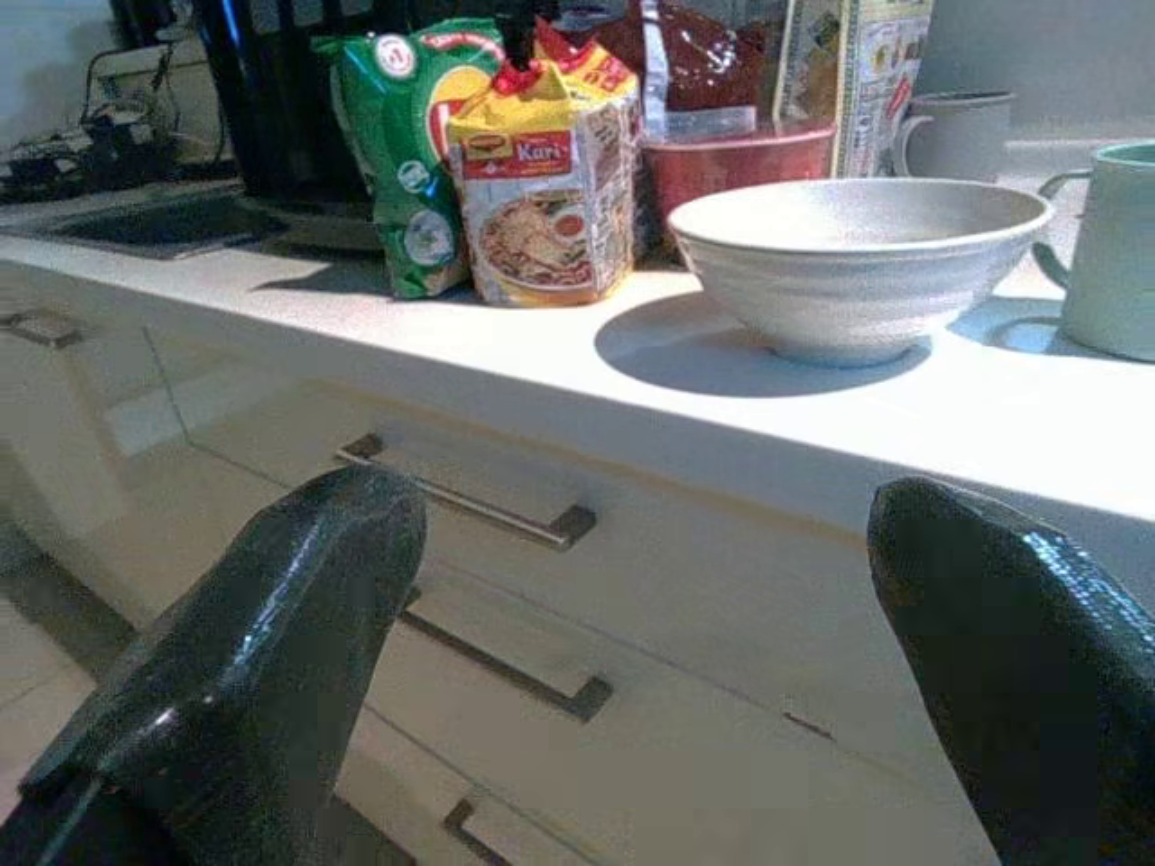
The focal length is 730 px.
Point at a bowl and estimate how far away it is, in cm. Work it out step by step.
Position in the image: (858, 264)
Opposite edges: (692, 271), (1011, 271)
Apparent size = 1011 − 692 = 319 px
Real size ≈ 13.2 cm
Depth = focal length × real size ÷ apparent size = 730 × 13.2 ÷ 319 = 30.2 cm
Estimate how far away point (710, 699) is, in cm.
39.3
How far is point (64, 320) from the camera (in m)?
0.77
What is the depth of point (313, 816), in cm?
7.1
